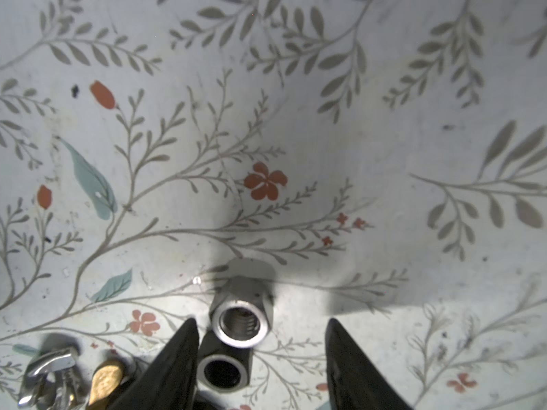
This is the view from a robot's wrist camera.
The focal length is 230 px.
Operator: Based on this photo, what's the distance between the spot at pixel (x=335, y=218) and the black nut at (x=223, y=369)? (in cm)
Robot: The distance is about 8.1 cm.
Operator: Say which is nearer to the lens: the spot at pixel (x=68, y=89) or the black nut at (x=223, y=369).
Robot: That's the spot at pixel (x=68, y=89).
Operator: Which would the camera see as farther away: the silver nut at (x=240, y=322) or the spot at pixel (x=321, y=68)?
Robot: The farther one is the silver nut at (x=240, y=322).
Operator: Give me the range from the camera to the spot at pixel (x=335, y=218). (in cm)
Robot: About 8.9 cm.
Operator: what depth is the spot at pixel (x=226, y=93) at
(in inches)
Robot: Around 3.0 in.
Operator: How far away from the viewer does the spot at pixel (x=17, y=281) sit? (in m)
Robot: Approximately 0.107 m.
